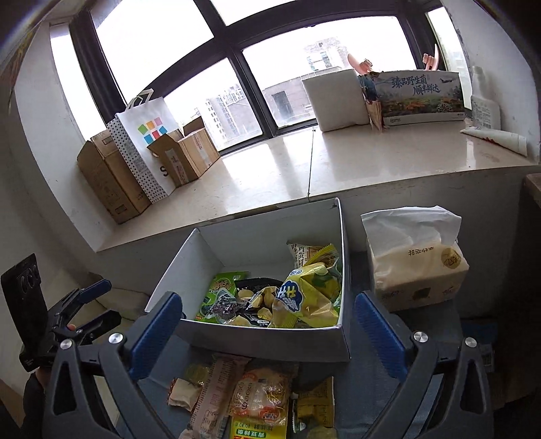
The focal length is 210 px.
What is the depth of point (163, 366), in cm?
31.0
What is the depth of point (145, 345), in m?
0.06
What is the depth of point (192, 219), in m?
0.44
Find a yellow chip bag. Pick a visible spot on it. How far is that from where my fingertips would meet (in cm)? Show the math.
Where the fingertips would meet: pixel (268, 291), depth ≈ 12.9 cm
Yellow chip bag: pixel (307, 293), depth ≈ 19.9 cm
Forward = object depth - fingertip depth = 19.9 - 12.9 = 7.0 cm
Right of the fingertips ≈ 3.9 cm
Down from the fingertips ≈ 2.3 cm
Total distance = √(forward² + right² + down²) = √(7.0² + 3.9² + 2.3²) = 8.3 cm
